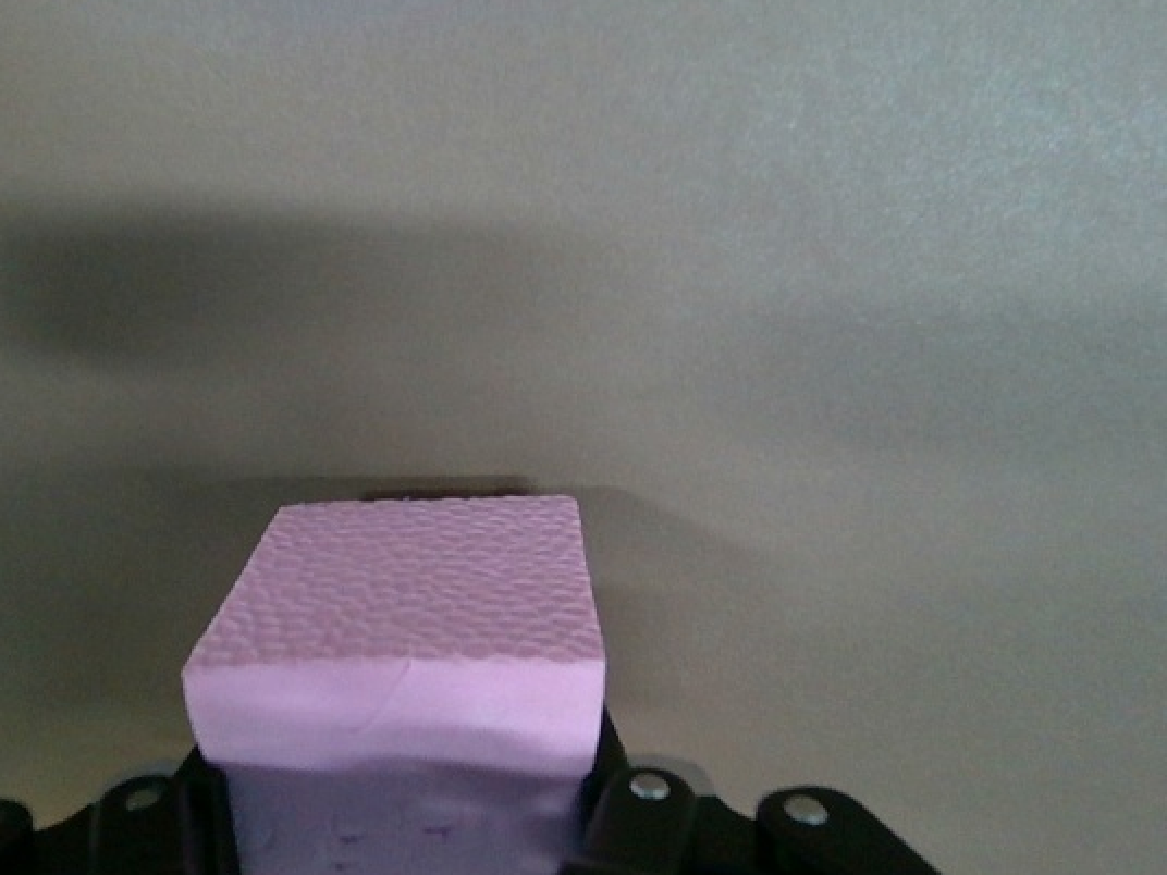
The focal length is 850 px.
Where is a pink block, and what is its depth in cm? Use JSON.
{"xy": [395, 678], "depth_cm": 11.2}
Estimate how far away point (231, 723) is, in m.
0.115
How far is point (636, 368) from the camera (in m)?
0.180
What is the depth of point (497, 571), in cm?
13.9
